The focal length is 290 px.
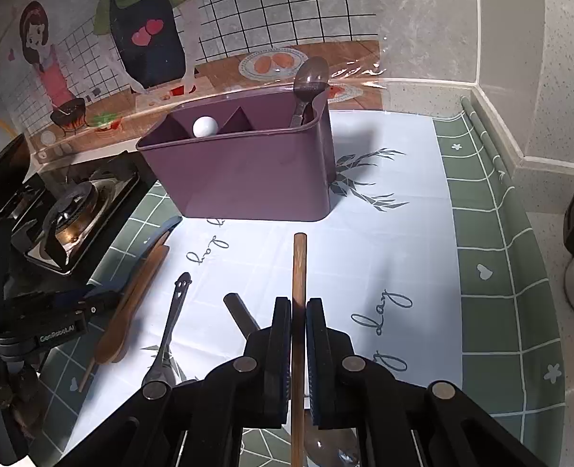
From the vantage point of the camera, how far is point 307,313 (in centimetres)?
11.0

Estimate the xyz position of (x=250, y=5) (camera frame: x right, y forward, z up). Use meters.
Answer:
(-0.058, 0.336, 0.337)

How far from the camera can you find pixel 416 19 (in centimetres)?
28.9

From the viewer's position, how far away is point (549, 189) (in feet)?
0.659

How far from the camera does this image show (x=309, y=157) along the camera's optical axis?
0.227 m

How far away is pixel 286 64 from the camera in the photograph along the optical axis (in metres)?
0.401

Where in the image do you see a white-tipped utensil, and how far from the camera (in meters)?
[205,127], 0.229 meters

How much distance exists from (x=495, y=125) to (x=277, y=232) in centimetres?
27.4

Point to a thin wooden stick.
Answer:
(298, 270)

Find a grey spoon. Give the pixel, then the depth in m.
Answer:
[310, 79], 0.244 m

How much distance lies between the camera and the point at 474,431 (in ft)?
0.155

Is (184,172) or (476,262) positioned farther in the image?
(184,172)

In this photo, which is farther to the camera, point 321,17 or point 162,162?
point 321,17

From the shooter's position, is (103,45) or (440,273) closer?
(440,273)

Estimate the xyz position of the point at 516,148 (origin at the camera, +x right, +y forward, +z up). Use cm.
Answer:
(22.6, 21.6, 8.4)

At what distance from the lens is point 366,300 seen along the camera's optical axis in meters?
0.215

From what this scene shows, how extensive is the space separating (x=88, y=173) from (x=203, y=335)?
51.8 centimetres

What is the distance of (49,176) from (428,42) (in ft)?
3.122

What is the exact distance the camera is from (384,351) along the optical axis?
184mm

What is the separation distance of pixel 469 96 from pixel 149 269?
1.560ft
